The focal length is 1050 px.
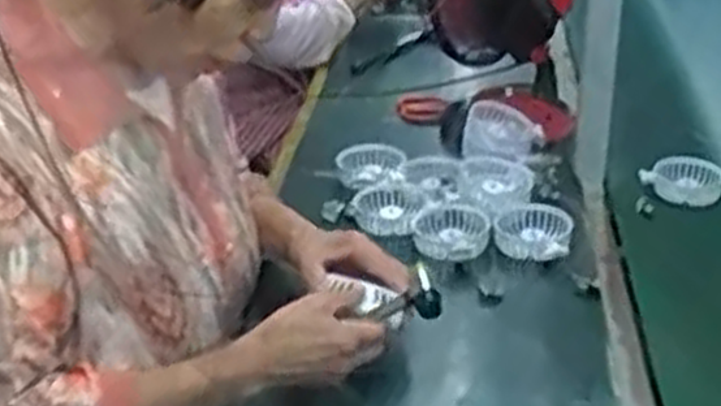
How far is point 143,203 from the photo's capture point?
0.965m

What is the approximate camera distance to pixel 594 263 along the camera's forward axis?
123.6 cm

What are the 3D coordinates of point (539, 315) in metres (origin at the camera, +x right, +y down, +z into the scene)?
(0.200, 0.125, 1.162)

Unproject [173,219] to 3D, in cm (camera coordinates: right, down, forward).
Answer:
(-17.3, 1.5, 99.2)

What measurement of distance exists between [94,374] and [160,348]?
79 millimetres

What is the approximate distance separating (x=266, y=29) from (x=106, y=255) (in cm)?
24.4

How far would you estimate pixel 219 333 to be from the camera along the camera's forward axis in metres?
1.042

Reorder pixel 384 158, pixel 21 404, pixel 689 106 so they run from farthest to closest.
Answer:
1. pixel 689 106
2. pixel 384 158
3. pixel 21 404

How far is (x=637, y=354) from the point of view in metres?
1.122

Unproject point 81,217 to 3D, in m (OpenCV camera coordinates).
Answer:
(-0.236, 0.012, 0.910)

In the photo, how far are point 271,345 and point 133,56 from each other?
29.1 cm

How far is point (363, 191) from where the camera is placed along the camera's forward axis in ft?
4.622

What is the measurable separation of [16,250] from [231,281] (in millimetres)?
257

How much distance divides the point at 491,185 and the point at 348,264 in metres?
0.333

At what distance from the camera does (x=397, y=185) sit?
140.2 cm

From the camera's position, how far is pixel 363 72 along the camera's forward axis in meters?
2.022

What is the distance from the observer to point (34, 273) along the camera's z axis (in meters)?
0.875

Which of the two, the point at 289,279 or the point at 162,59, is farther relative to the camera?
the point at 289,279

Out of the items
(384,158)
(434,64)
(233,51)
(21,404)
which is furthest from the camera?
(434,64)

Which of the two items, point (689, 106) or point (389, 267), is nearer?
point (389, 267)

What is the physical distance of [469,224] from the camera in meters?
1.327

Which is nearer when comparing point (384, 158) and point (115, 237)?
point (115, 237)

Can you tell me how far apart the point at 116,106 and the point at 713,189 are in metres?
0.853
